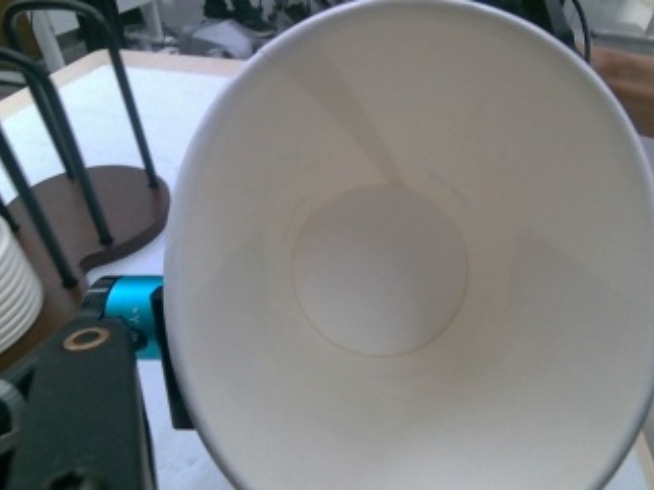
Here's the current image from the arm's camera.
(1) does the spot at pixel x=99, y=107 exceed 20 centimeters in distance from the camera
Write 1 for yes and 0 for no.
Solution: 1
(2) does the spot at pixel x=583, y=401 exceed 4 centimeters in distance from the camera
Write 1 for yes and 0 for no.
Solution: 1
(3) does the spot at pixel x=415, y=419 exceed 5 centimeters in distance from the camera
Write 1 for yes and 0 for no.
Solution: 1
(4) does the spot at pixel x=23, y=335 exceed 9.7 centimeters in distance from the camera
Write 1 for yes and 0 for no.
Solution: 1
(5) does the spot at pixel x=240, y=378 exceed 3 centimeters in distance from the camera
Write 1 for yes and 0 for no.
Solution: 1
(6) does the spot at pixel x=90, y=105 exceed 60 centimeters in distance from the camera
Write 1 for yes and 0 for no.
Solution: 0
(7) What's the camera's distance to the spot at pixel x=309, y=341 (cm)? Leave out the unit.
Solution: 9.3
